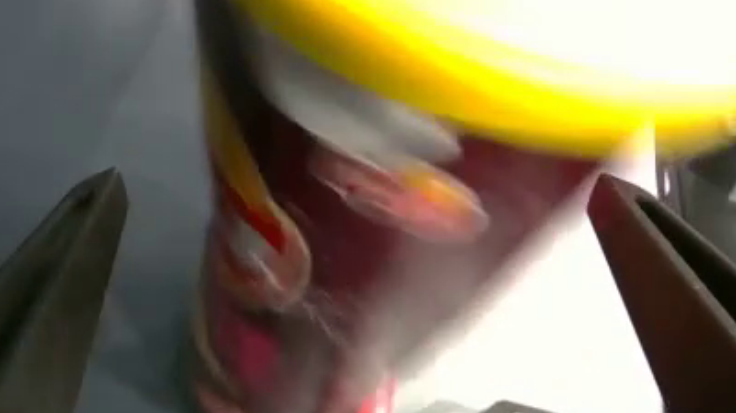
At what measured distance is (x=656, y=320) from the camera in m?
0.107

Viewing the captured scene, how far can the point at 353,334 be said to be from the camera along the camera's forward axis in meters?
0.129

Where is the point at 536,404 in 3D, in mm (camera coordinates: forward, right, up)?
(1049, 285, -338)

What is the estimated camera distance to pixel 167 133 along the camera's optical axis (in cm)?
28.0

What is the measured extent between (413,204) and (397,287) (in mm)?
25

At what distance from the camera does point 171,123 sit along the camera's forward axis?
0.284m

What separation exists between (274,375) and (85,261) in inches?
2.57

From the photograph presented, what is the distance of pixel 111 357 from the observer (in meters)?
0.224

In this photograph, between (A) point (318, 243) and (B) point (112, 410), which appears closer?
(A) point (318, 243)

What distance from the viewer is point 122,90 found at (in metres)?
0.287

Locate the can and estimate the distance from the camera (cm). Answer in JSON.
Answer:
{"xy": [336, 246], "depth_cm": 10.6}

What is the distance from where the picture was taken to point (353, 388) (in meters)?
0.153

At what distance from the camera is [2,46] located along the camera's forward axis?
284 millimetres

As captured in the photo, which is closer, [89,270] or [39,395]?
[39,395]

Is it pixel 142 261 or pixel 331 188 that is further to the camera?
pixel 142 261

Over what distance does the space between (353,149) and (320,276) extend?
36mm

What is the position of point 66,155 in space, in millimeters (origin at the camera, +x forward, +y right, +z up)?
(262, -136, 23)

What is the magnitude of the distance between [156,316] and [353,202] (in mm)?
168
